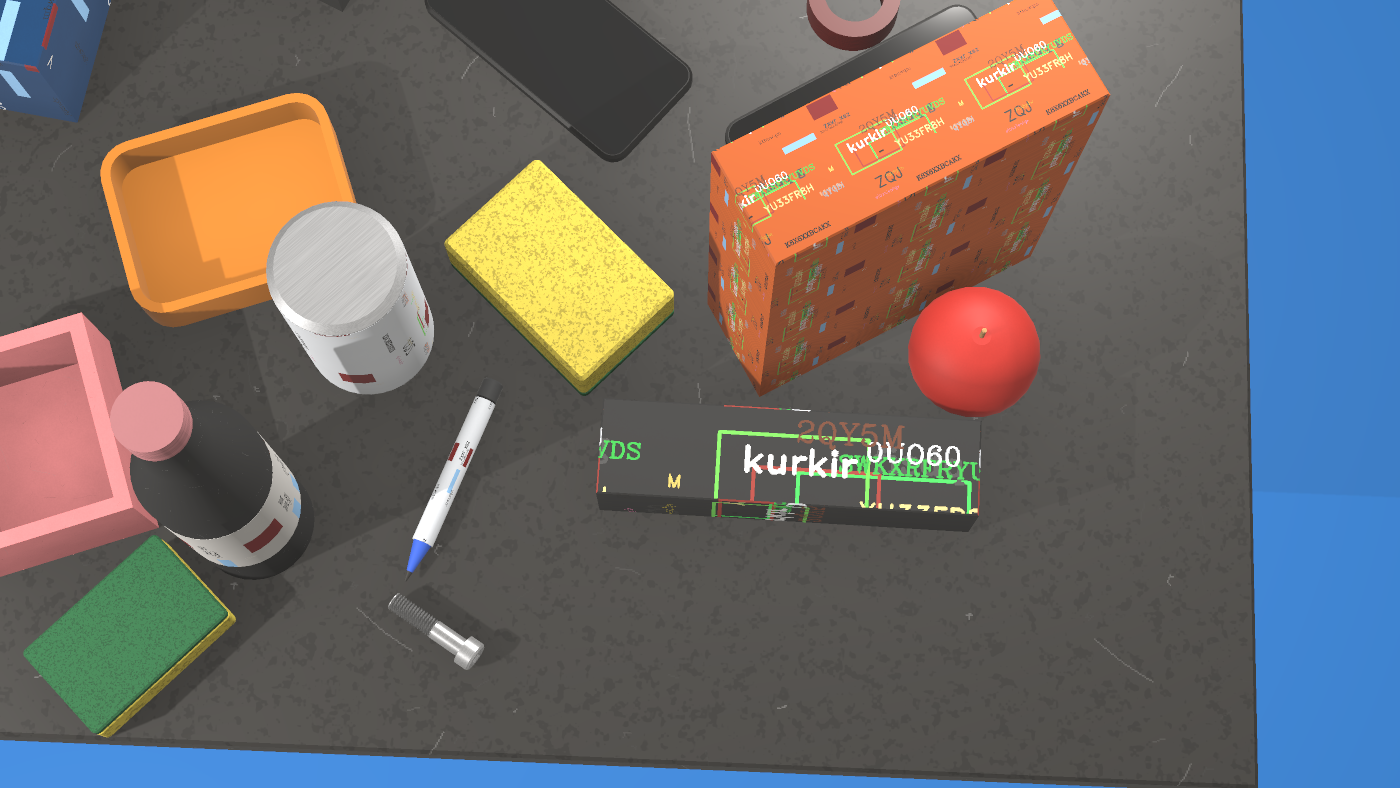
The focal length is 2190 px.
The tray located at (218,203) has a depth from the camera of 115.9 cm.
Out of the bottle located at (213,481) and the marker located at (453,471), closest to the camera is the bottle.
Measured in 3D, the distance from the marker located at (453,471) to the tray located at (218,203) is 19.5 cm.
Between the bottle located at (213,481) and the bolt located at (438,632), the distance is 18.0 cm.
